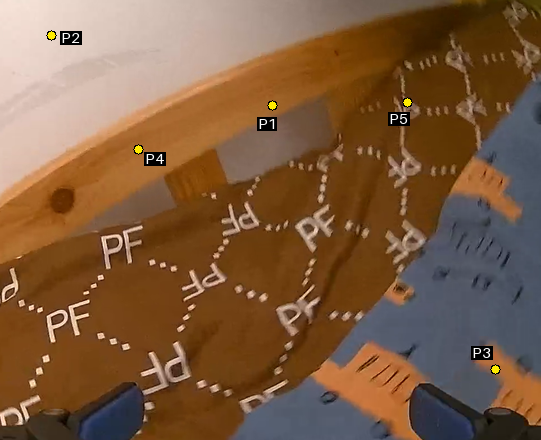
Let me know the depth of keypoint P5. 15in or so.
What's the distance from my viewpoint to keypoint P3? 8in.
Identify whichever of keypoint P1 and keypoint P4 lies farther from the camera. The more distant is keypoint P1.
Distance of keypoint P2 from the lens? Estimated at 12in.
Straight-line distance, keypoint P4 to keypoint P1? Just about 5in.
